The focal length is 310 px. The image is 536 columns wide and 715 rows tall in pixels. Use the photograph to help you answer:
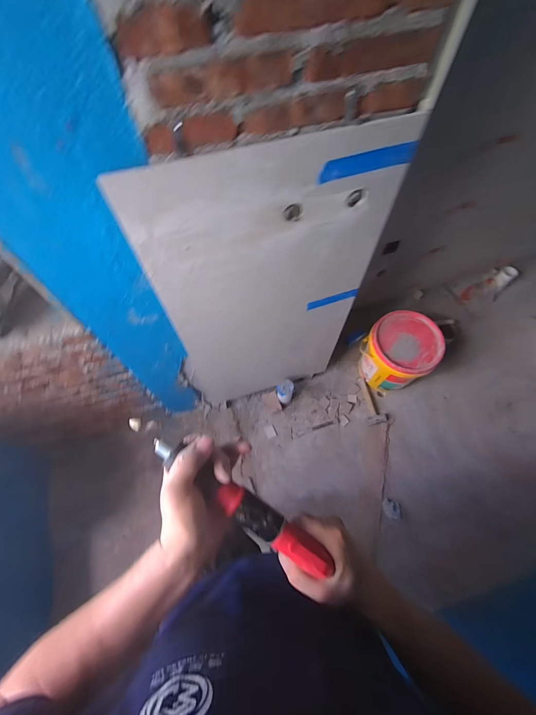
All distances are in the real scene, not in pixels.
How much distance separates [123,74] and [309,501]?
1.545 metres

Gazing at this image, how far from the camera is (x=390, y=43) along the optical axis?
0.476m

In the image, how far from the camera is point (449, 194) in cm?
128.0

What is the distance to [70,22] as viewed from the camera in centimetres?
36.6

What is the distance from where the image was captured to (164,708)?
0.212 metres

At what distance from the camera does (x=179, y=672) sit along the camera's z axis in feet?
0.795

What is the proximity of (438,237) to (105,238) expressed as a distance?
1.454 meters

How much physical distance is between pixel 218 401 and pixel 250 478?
15.92 inches

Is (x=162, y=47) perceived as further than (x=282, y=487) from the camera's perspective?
No

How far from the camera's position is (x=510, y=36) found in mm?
843

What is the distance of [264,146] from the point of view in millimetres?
554

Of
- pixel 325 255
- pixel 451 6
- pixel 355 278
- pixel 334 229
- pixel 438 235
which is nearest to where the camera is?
pixel 451 6

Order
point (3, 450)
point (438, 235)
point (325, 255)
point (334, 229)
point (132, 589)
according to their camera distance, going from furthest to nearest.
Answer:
point (438, 235) > point (3, 450) > point (325, 255) > point (334, 229) > point (132, 589)

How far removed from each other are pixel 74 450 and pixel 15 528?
316 millimetres

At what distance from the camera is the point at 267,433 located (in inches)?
61.86

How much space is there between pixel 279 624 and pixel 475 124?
1502 millimetres

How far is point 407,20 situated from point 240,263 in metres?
0.506

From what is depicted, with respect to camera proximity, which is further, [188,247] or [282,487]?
[282,487]

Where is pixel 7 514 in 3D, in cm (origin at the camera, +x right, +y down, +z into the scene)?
(-93.5, 56.5, 111.8)

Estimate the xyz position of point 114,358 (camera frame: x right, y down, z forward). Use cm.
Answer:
(-48.2, 0.2, 98.0)

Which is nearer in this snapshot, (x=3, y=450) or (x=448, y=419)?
(x=3, y=450)

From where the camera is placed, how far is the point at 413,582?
1.291 meters

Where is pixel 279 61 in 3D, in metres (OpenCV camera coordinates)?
(0.017, -0.432, 0.454)
